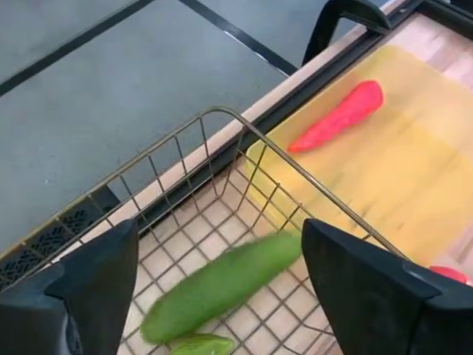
To drag the green cucumber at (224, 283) away from the pepper at (363, 101), should I pull it leftward in the picture?
yes
If a marble started at the pepper at (363, 101) and rolled straight toward the right edge of the photo, would it cross the photo's centre line?
no
With y measured downward from the top of the image, whose center has the lower y number, the green cucumber or the pepper at (363, 101)?
the pepper
